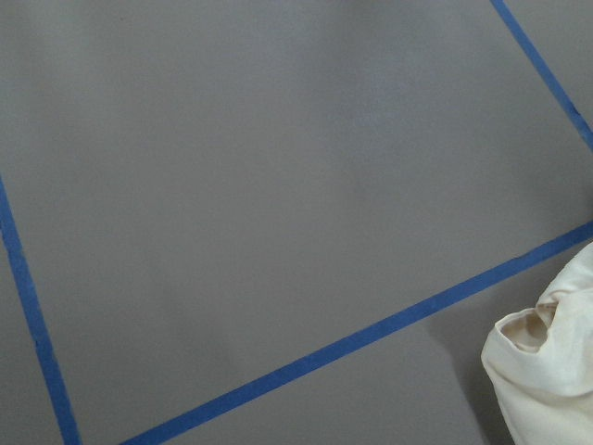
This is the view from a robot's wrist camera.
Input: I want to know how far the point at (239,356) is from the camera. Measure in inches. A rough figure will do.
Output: The depth is 11 in.
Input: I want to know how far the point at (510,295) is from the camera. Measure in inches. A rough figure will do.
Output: The depth is 11 in.
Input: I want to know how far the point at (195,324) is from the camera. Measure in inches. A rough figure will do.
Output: The depth is 11 in.
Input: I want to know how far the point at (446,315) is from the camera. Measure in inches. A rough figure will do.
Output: The depth is 11 in.
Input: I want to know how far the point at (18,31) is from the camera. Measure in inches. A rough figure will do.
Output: The depth is 13 in.
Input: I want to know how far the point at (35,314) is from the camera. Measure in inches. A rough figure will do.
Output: The depth is 11 in.
